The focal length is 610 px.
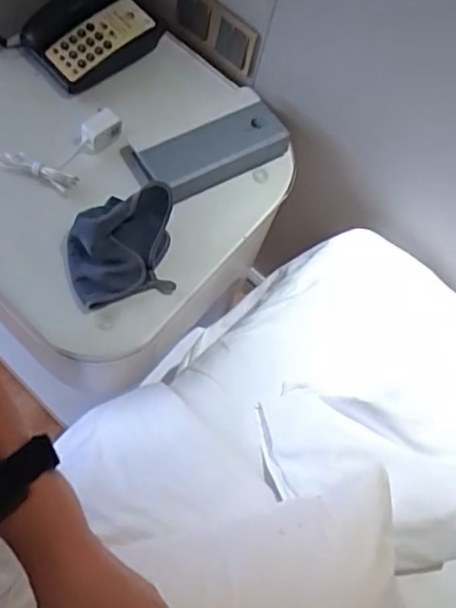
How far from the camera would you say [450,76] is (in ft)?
3.245

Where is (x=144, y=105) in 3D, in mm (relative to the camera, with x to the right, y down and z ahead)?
(-146, -334, 1027)

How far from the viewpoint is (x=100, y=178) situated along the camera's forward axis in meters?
0.965

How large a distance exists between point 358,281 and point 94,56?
0.568 m

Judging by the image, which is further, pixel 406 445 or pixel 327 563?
pixel 406 445

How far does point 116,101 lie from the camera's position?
3.369ft

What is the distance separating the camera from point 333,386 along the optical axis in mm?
865

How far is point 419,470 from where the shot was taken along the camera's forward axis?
2.587ft

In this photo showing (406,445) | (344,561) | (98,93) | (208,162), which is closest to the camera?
(344,561)

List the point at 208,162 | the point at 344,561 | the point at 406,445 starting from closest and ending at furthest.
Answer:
the point at 344,561 < the point at 406,445 < the point at 208,162

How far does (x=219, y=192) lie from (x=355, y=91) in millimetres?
288

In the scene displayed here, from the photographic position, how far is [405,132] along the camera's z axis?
1075 mm

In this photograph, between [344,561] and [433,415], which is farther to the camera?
[433,415]

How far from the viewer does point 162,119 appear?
1014 millimetres

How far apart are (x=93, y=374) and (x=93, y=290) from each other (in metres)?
0.179

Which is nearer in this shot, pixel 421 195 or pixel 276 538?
pixel 276 538

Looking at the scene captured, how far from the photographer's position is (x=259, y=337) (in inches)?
36.74

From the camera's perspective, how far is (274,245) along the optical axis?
4.466ft

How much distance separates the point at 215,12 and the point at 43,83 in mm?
315

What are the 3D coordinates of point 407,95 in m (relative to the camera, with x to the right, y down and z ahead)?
(0.283, -0.335, 1.036)

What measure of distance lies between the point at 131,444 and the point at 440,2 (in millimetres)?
756

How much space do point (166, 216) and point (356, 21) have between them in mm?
416

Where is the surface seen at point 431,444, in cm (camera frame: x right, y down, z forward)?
(25.8, 18.3, 81.4)
